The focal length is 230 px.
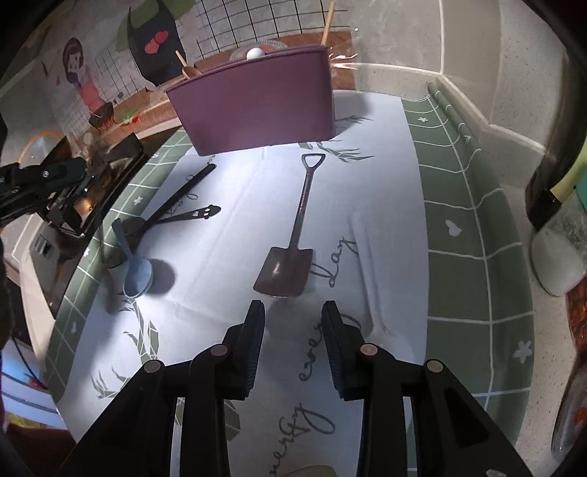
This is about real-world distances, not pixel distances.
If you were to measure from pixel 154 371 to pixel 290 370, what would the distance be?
0.07 meters

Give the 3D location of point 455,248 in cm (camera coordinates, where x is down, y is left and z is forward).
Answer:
(-0.1, -11.7, 13.2)

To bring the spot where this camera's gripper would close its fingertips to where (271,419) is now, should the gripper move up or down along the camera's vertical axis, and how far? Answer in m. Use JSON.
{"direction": "down", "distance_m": 0.059}

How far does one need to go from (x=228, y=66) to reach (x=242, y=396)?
250mm

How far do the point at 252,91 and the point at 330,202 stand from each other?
0.460 ft

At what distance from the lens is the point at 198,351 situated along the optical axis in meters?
0.13

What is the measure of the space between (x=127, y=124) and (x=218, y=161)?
0.54 meters

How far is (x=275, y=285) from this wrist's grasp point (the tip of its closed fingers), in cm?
2.5

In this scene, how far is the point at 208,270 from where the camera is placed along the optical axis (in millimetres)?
164

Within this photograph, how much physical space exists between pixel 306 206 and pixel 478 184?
0.15 m

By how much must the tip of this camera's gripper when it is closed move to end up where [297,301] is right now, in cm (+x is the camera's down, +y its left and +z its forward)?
(-0.5, -0.2, 0.8)

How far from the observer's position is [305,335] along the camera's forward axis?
0.406 feet

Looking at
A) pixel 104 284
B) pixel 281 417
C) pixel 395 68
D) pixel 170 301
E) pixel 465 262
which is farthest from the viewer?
pixel 395 68

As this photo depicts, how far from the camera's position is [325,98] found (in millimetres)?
185

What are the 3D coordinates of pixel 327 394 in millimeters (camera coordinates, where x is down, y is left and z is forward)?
(78, -19, 103)

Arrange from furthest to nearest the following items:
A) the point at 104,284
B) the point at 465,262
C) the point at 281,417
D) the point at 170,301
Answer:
the point at 104,284
the point at 170,301
the point at 465,262
the point at 281,417

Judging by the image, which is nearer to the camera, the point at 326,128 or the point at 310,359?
the point at 310,359

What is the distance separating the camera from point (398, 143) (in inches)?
8.10

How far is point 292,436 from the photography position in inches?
3.63

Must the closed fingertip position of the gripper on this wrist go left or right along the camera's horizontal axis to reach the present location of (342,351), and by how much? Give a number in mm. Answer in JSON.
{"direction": "right", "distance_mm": 18}

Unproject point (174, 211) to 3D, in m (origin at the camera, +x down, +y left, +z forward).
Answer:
(-0.040, 0.126, 0.214)

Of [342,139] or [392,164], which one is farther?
[342,139]

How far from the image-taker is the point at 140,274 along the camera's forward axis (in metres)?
0.16

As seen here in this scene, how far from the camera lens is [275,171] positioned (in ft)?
0.70

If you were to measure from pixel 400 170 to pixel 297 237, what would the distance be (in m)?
0.12

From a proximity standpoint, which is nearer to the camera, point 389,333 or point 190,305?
point 389,333

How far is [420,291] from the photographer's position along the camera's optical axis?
123 millimetres
